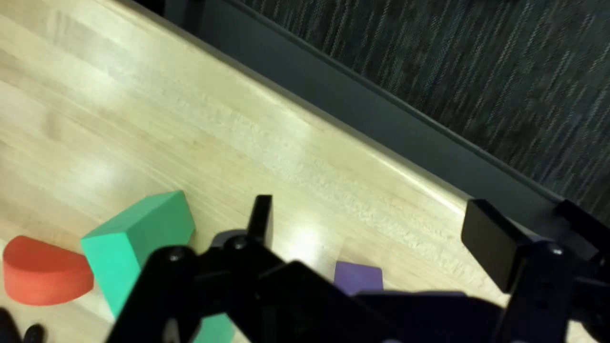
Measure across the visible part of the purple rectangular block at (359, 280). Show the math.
Actual size ≈ 3.9 cm
Endpoints: (334, 277), (382, 283)
Size in the image = √((382 − 334)² + (283 − 277)²) = 48 px
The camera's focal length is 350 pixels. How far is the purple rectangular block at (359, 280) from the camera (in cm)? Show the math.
Depth = focal length × actual size / size in the image = 350 × 3.9 / 48 = 28.4 cm
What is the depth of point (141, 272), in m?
0.098
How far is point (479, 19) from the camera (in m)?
1.122
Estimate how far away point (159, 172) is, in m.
0.292
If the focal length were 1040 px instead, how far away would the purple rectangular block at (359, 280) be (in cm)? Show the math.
Depth = focal length × actual size / size in the image = 1040 × 3.9 / 48 = 84.5 cm
